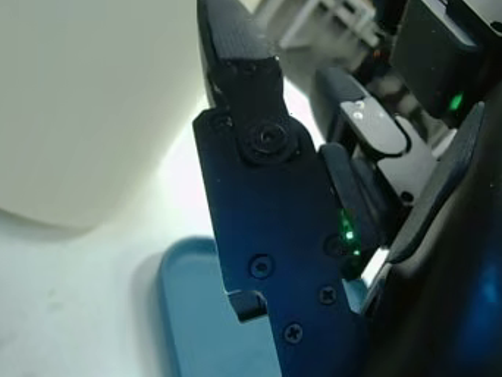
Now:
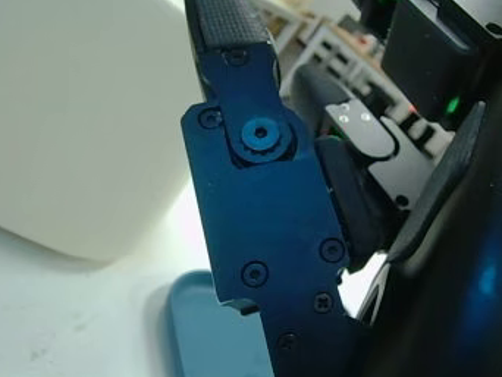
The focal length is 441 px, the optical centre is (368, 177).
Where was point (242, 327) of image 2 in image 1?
hidden
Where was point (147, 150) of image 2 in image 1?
[121, 99]
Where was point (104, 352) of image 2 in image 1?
[84, 335]
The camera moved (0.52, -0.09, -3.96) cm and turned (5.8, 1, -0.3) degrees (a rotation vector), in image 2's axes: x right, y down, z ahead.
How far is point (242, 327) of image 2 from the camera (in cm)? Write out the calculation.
In image 1: hidden, so can't triangulate
Depth ≈ 29.6 cm
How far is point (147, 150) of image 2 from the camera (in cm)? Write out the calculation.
In image 1: (121, 99)
Lens distortion: small
Corrected for the turn = (121, 99) rotated by (-5.8, -1, 0.3) degrees = (114, 143)
Shift in x = 114 - 147 = -33 px
Pixels from centre = 114 - 368 = -254 px
Depth = (focal length × move right - pixels from centre × move ahead) / shift = (441 × 0.52 - (-254) × (-3.96)) / (-33) = (229.32 - 1005.84) / (-33) = -776.52 / (-33) = 23.5 cm
